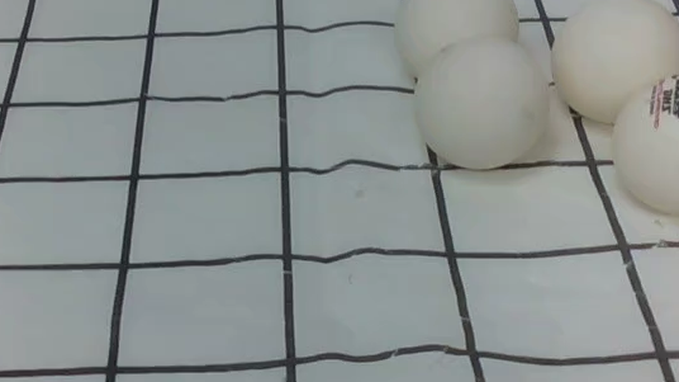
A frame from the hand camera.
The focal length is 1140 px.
Q: In this photo, does the point at (592, 97) lie less than 6.4 inches from the point the shot was taken from? Return a boolean.
A: False
Q: I'd like to know the distance between the point at (126, 90) and the balls at pixel (482, 103). Use inches.
A: 4.8 inches
Q: Quick one: depth of the balls at pixel (482, 103) (inches)?
A: 13.7 inches
Q: So how far is the point at (488, 235) from the point at (412, 118) (inches)?
A: 2.3 inches
Q: How far does the point at (488, 235) lie from the point of view of this shot (inches)?
A: 13.4 inches
Q: Tell me the distance from the viewpoint to the point at (126, 90). Use inches.
A: 15.2 inches
